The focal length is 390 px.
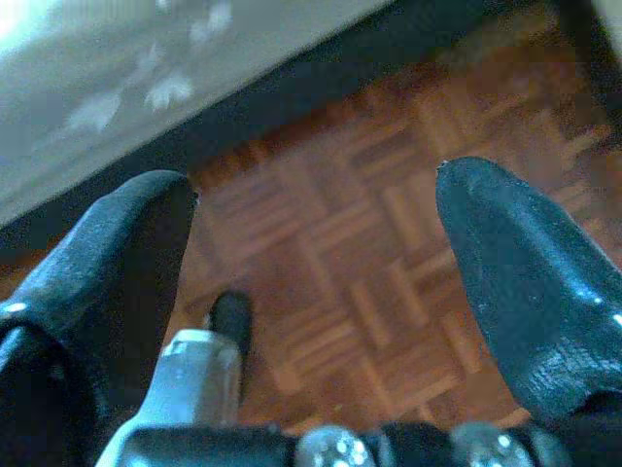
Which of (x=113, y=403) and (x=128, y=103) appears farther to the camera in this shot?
(x=128, y=103)

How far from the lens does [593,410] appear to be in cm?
5.5

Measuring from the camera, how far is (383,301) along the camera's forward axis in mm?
642

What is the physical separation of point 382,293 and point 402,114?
0.29 metres

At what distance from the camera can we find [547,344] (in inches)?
2.42

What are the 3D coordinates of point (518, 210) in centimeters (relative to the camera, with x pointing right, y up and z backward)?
(3.7, 0.3, -6.8)

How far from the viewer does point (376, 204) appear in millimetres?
635

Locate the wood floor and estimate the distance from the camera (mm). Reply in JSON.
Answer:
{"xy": [389, 253], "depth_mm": 638}

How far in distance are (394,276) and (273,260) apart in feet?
0.66

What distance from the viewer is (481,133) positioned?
0.63m

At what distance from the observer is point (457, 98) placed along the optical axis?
0.62m

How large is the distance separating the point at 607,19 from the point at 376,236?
1.543 ft

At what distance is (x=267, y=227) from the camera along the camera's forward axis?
640 millimetres

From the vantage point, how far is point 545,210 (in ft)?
0.22

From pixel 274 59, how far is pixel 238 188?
28.1 centimetres

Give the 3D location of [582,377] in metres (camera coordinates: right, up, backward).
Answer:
(0.040, -0.021, -0.056)

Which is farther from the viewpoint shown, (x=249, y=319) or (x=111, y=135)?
(x=249, y=319)

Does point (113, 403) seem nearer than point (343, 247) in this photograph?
Yes
